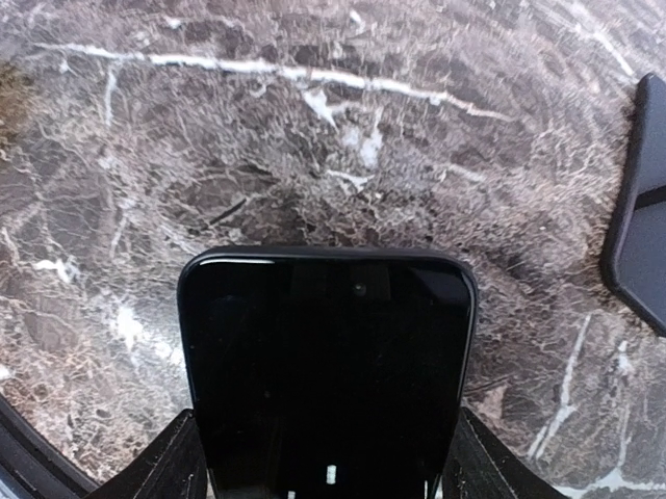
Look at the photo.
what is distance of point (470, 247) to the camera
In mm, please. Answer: roughly 134 millimeters
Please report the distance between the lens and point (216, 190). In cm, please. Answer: roughly 13.7 centimeters
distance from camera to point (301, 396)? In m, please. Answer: roughly 0.086 meters
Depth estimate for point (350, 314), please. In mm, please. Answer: roughly 82 millimeters
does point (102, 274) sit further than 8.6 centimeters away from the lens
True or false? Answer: true
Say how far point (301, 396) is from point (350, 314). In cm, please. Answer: roughly 2.6 centimeters
